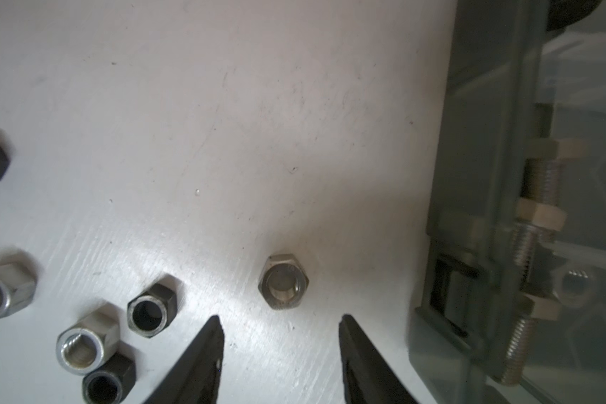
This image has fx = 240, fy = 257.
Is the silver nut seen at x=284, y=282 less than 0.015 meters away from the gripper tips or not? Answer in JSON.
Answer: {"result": false}
